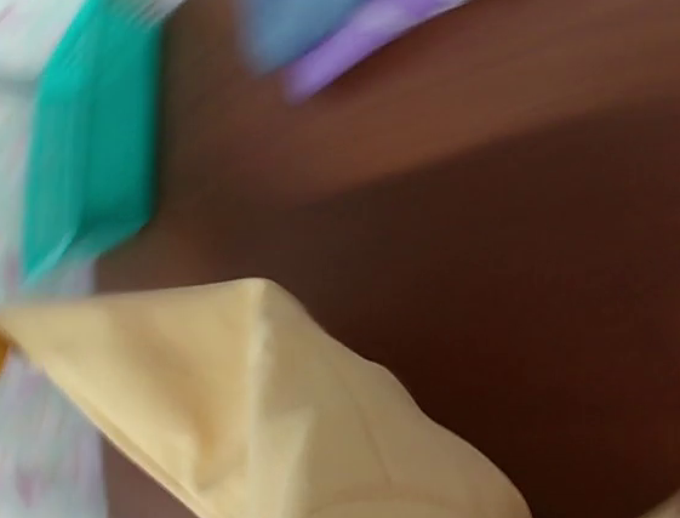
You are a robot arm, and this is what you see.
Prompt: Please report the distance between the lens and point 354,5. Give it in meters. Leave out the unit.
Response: 0.299

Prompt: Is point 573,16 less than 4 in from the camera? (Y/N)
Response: N.

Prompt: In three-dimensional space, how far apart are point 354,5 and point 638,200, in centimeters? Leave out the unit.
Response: 20.6

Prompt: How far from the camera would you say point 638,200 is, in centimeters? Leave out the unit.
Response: 21.6

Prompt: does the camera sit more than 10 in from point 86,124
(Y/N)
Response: Y.

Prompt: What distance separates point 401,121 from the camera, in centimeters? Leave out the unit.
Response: 32.0

